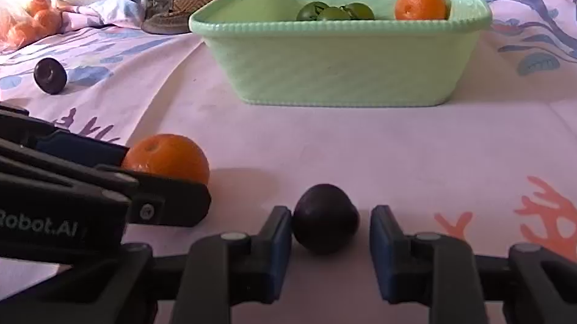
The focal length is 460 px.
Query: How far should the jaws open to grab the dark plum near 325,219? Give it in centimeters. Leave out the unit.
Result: 2.2
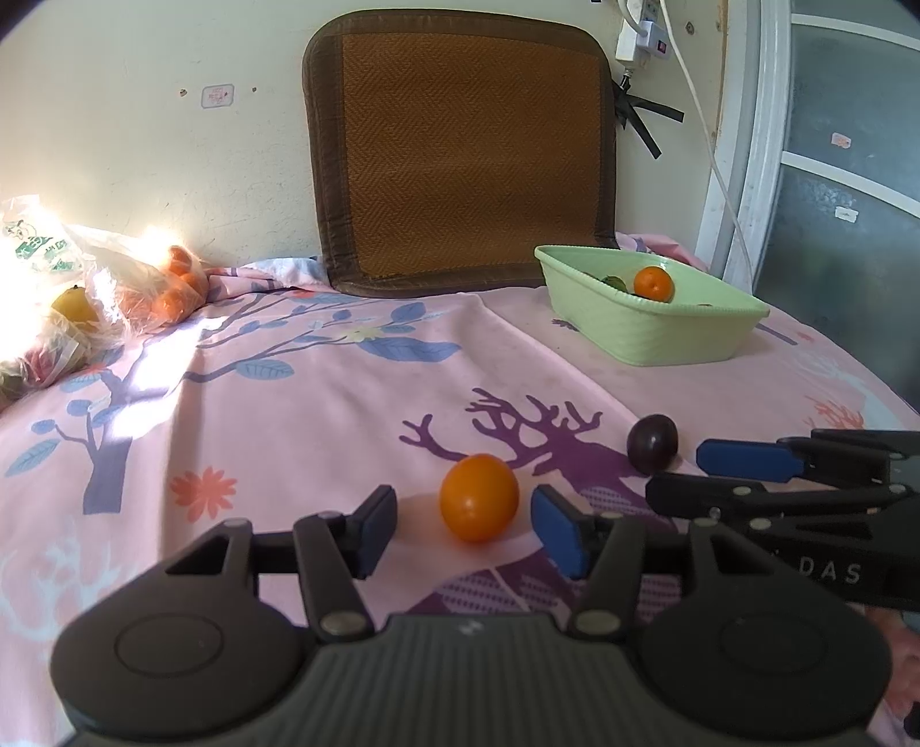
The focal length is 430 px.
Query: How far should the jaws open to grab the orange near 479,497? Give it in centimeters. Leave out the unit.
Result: 2.9
